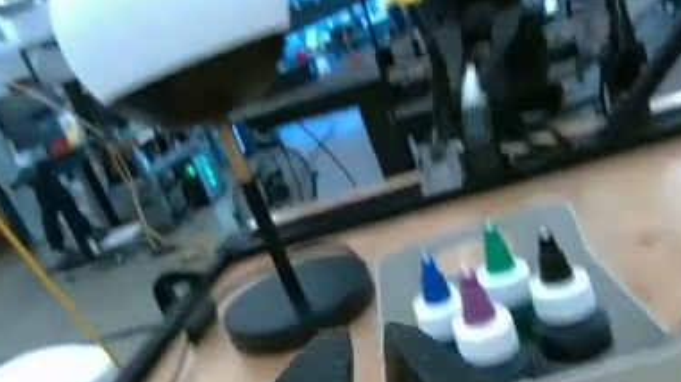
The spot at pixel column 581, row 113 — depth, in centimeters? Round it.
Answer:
80 centimeters
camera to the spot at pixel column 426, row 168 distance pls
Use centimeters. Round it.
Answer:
78 centimeters
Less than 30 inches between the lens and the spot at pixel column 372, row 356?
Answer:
yes
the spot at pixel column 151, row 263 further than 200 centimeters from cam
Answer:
yes
